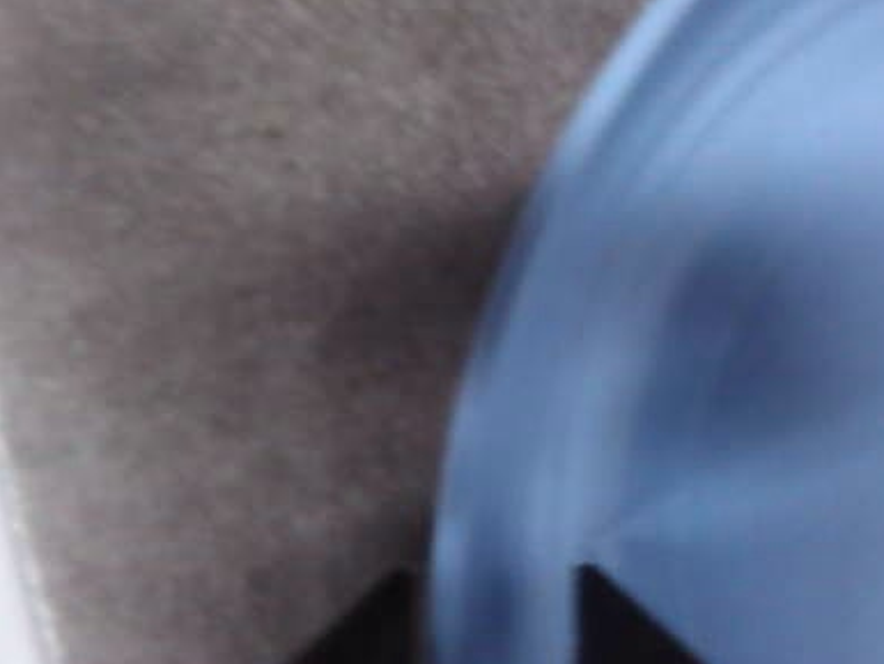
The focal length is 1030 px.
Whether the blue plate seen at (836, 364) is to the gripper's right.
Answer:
Yep
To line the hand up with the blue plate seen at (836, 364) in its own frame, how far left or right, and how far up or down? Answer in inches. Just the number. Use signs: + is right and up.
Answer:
(1.7, 1.0)
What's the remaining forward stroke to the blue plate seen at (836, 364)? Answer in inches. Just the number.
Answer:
0.6
